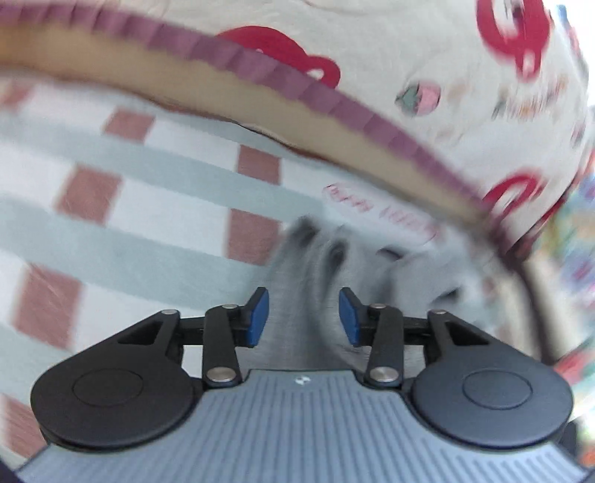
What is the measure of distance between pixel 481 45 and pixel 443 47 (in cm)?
8.0

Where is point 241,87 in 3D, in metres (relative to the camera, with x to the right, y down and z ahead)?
(-0.088, -0.218, 0.367)

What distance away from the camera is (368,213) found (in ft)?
1.558

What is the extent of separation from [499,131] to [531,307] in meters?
0.413

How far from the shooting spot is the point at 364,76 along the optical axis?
362 millimetres

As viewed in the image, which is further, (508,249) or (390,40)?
(508,249)

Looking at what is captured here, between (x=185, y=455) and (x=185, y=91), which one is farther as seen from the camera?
(x=185, y=91)

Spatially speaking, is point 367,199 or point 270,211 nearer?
point 270,211

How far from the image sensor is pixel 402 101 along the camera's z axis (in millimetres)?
397

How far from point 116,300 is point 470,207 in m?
0.738

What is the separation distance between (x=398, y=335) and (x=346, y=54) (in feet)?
1.262

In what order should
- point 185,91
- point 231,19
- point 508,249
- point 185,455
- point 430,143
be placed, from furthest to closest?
point 508,249 > point 430,143 > point 185,91 > point 231,19 > point 185,455

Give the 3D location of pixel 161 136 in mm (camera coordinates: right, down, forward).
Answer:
(-190, -134, 329)

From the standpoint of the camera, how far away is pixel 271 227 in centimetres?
34.7

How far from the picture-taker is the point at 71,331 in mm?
166

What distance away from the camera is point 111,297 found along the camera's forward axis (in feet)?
0.669

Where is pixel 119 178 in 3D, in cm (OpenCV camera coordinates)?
(-20.8, -6.3, 26.6)

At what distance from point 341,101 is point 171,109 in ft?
0.863

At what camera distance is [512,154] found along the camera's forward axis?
1.584ft

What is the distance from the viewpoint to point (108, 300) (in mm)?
201

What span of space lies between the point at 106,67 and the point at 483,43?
0.596 meters

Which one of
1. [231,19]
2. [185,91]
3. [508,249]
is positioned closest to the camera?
[231,19]

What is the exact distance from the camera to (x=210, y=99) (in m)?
0.376
